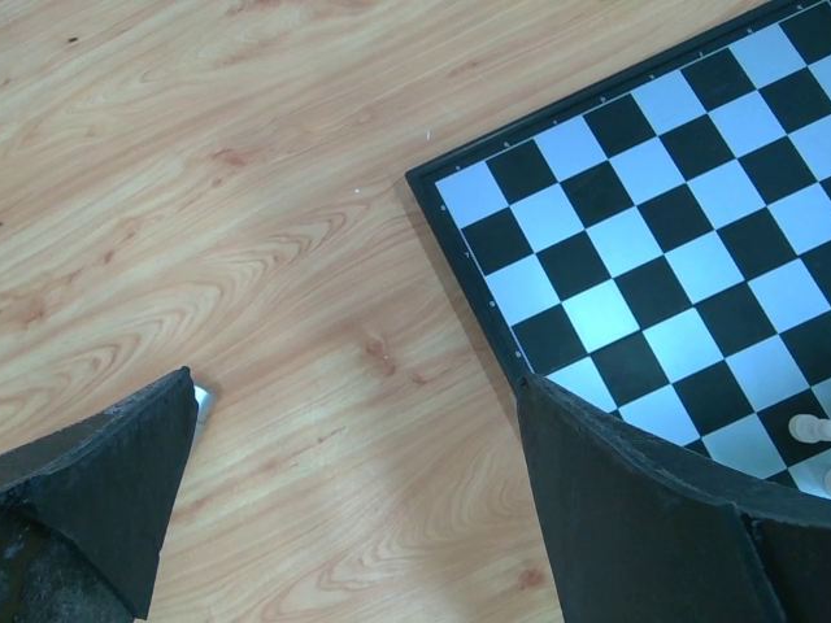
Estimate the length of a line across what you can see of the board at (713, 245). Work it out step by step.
True size ≈ 27.8 cm
Edges: (630, 69), (823, 478)
Size in pixels = sqrt((823 - 630)^2 + (478 - 69)^2) = 452 px
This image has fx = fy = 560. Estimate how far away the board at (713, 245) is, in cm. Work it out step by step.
Distance from the camera = focal length * true size / size in pixels = 560 * 27.8 / 452 = 34.4 cm
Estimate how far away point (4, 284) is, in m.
0.414
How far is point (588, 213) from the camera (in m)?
0.359
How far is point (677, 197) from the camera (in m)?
0.355
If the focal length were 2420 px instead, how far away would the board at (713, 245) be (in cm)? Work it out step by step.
Distance from the camera = focal length * true size / size in pixels = 2420 * 27.8 / 452 = 148.8 cm
